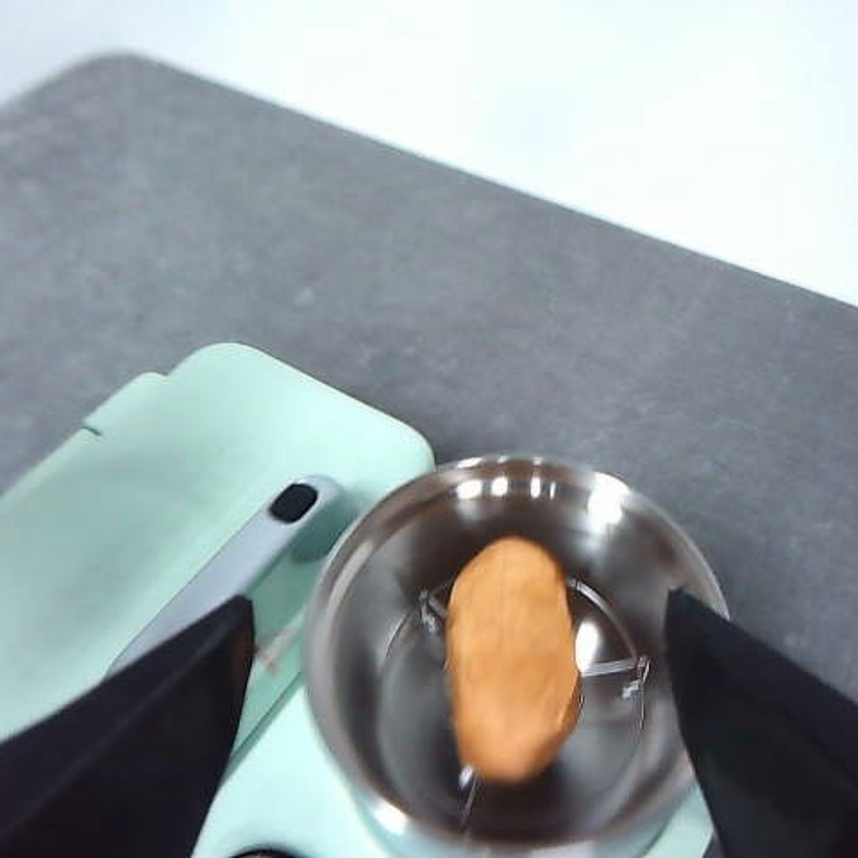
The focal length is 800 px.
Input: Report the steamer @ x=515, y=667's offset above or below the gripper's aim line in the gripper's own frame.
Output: down by 11 centimetres
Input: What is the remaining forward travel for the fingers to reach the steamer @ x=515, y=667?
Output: about 13 centimetres
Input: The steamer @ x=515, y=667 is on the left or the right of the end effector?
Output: right
